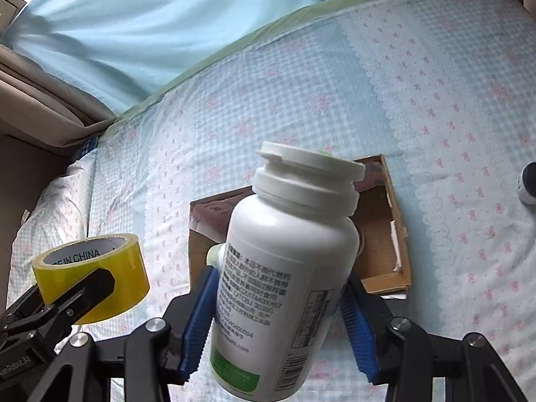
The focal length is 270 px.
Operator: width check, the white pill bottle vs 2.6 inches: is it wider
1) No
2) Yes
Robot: 1) No
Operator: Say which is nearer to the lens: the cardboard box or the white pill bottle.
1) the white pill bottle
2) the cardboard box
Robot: 1) the white pill bottle
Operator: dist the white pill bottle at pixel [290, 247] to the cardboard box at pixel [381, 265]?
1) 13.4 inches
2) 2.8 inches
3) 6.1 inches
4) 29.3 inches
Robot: 1) 13.4 inches
